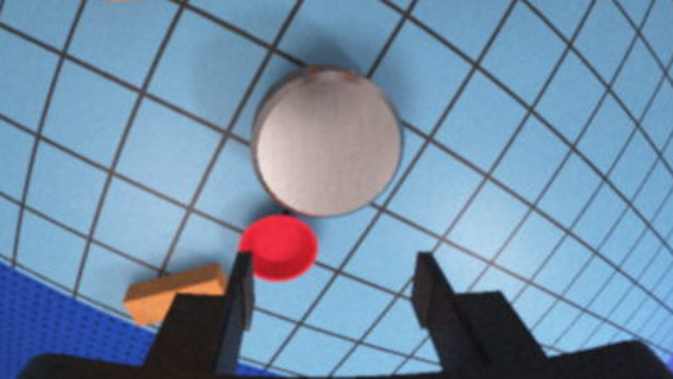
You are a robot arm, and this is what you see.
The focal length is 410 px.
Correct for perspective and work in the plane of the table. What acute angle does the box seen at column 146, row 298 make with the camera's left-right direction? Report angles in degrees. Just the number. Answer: 14
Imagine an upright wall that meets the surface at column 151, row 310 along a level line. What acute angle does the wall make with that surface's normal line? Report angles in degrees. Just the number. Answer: 0
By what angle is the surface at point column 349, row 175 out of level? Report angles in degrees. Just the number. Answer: 0
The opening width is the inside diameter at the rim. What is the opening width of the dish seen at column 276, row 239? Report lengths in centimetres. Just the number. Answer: 5
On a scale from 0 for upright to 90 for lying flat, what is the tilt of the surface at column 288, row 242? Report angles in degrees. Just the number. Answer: 90
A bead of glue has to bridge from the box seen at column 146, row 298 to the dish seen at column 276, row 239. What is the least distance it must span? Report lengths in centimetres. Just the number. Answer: 2
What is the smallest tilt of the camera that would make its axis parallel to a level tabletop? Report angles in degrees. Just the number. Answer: 63
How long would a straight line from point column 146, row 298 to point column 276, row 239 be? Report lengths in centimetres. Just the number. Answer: 10
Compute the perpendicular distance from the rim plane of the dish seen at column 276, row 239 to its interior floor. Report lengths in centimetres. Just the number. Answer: 1
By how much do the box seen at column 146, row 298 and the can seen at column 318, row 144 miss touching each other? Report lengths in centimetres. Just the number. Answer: 7
